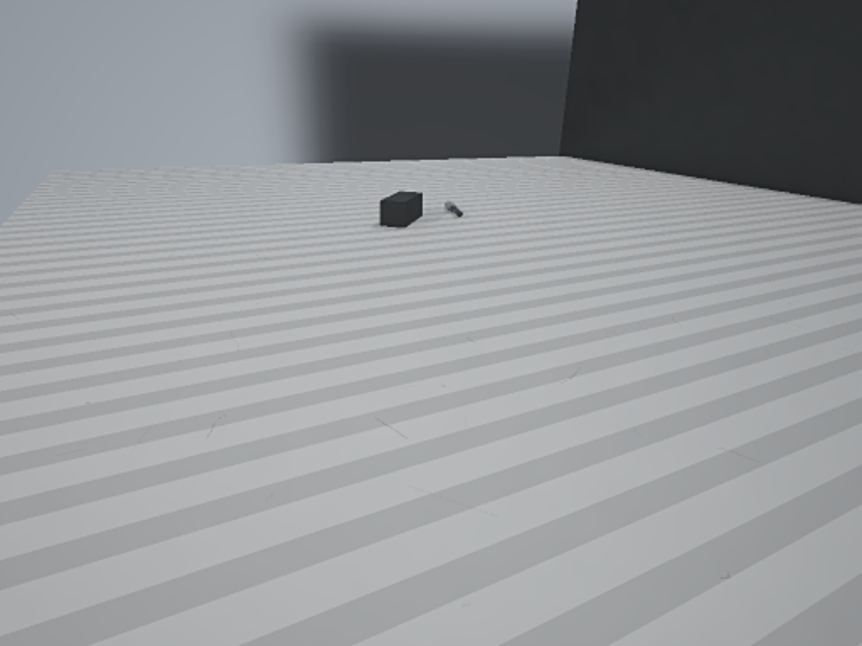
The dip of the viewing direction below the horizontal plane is 23°.
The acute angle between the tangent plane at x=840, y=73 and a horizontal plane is 90°.
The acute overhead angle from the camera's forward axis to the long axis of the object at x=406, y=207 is 14°.
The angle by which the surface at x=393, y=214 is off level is 90°.
